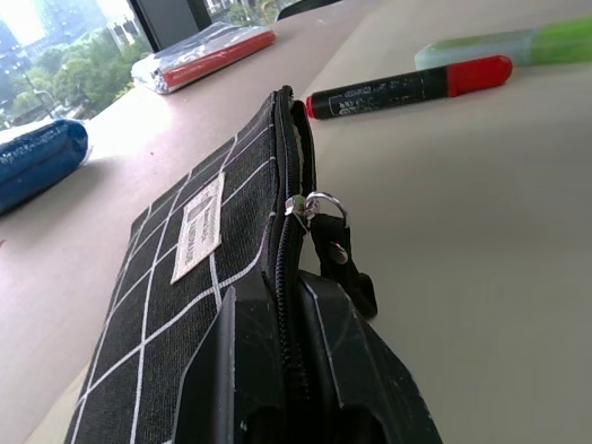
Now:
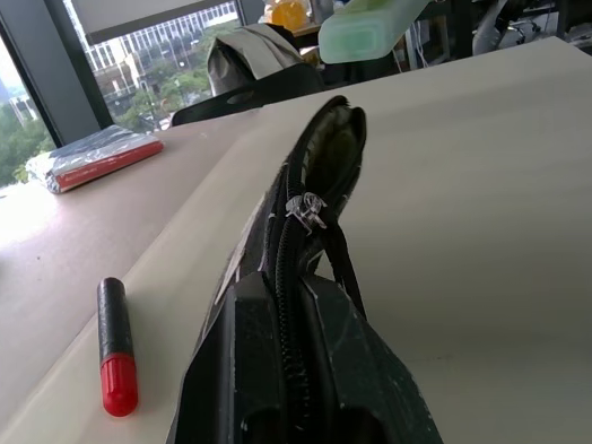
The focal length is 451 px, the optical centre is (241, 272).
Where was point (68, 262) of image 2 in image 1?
[183, 154]
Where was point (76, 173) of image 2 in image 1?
[184, 70]
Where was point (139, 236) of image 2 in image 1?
hidden
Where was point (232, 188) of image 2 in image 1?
[363, 66]
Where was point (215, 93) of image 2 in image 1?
out of view
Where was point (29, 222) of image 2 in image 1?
[139, 123]
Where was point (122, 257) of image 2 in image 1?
hidden
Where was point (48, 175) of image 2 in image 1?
[155, 74]
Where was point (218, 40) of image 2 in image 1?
out of view
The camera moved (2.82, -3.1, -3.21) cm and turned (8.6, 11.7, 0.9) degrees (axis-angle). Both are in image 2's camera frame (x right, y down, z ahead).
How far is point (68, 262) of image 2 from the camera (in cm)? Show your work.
Match in image 1: (183, 154)
Lens distortion: small
Without the rotation = (183, 154) rotated by (-8.6, -11.7, -0.9) degrees = (87, 222)
Disparity in y = 222 - 262 = -40 px
Pixels from centre = 222 - 272 = -50 px
Depth = (focal length * move down - pixels from centre * move ahead) / disparity = (451 * (-3.1) - (-50) * (-3.21)) / (-40) = (-1398.1 - 160.5) / (-40) = -1558.6 / (-40) = 39.0 cm
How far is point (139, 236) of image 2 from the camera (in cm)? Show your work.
Match in image 1: hidden, so can't triangulate
Estimated depth ≈ 38.8 cm
